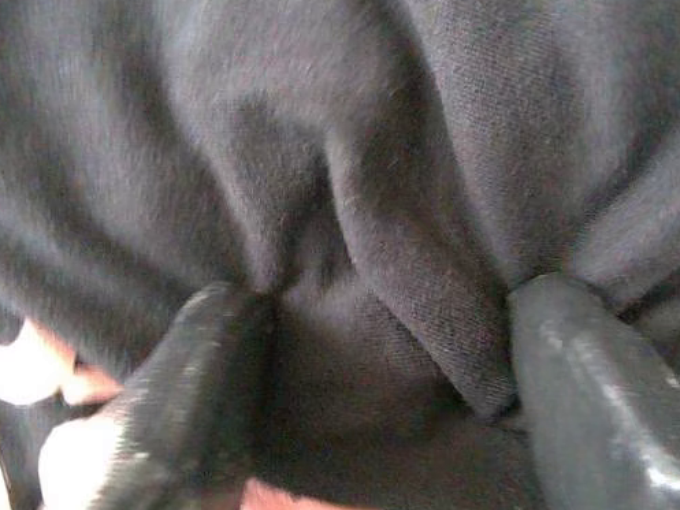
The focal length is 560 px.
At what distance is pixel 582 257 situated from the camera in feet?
0.305

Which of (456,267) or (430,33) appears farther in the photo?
(456,267)

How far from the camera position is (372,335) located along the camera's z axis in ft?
0.318

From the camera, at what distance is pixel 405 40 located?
8.4cm

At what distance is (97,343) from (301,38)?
6.0 centimetres

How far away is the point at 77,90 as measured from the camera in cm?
8.5

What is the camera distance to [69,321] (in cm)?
9.2

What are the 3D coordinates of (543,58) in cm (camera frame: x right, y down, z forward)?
(2.9, -2.8, 8.0)

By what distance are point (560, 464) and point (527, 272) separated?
3.1 centimetres

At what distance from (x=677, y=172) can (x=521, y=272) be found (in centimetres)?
2.8

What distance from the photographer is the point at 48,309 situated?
0.091 metres

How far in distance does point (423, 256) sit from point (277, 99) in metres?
0.039

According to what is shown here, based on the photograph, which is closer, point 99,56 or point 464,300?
point 99,56

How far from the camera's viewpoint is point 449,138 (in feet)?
0.340

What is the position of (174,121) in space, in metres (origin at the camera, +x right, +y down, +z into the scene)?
(-0.025, -0.021, 0.086)

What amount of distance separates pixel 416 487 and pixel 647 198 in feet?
0.221

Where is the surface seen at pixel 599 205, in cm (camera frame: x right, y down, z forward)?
(4.2, -0.8, 9.0)

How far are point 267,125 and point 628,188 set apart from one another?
2.24 inches

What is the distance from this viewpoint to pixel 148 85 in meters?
0.088

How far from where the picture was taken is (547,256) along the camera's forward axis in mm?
92
